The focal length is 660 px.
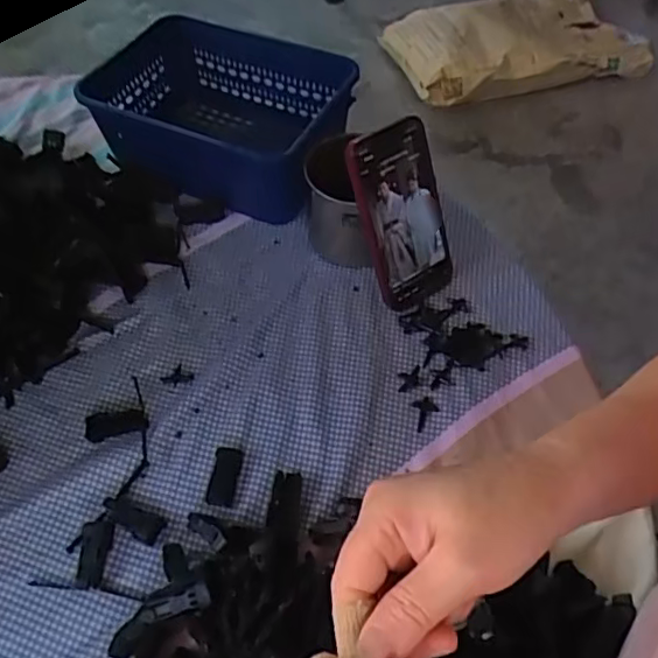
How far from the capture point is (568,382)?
22.31 inches

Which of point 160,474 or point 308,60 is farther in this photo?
point 308,60

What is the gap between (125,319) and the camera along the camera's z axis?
61.5cm

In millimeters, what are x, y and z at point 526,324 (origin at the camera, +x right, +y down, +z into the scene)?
(179, -4, 597)

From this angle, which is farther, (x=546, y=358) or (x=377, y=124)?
(x=377, y=124)

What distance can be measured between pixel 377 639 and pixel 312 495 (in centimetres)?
26.5

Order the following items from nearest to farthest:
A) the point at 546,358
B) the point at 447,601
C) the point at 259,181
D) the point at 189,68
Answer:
the point at 447,601, the point at 546,358, the point at 259,181, the point at 189,68

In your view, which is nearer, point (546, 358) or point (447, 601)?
point (447, 601)

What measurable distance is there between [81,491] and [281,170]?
1.084 feet

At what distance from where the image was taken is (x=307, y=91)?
73.8 cm

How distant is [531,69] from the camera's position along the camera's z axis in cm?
211.5

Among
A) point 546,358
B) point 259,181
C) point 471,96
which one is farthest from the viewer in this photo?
point 471,96

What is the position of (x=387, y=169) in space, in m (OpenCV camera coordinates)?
(0.050, -0.135, 0.559)

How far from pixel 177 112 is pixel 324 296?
32.4 cm

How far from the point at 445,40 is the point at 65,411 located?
1.985m

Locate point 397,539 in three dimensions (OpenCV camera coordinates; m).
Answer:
(0.027, 0.083, 0.260)

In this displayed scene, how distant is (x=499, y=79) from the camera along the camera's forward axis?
2.063 metres

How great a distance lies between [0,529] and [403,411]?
12.79 inches

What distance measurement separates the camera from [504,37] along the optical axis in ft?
6.999

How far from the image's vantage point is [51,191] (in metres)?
0.575

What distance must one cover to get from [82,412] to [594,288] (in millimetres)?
1486

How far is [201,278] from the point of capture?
647 mm

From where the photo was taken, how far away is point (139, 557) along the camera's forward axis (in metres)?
0.485
